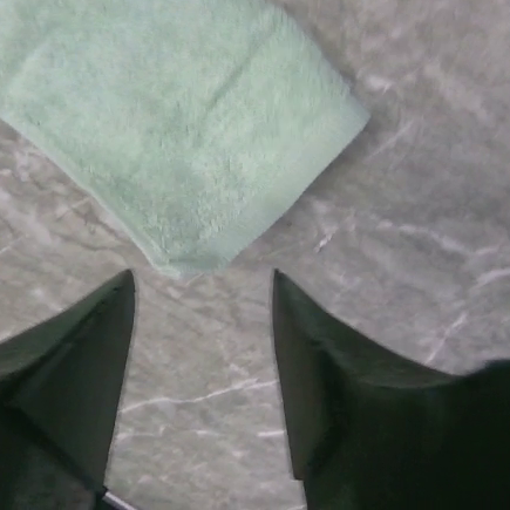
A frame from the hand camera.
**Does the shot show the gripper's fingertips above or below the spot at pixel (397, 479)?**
above

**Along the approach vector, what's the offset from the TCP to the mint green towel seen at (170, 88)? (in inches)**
4.6 in

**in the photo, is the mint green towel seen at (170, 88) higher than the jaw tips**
yes

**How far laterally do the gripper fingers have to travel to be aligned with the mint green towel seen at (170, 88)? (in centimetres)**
left 1.9 cm

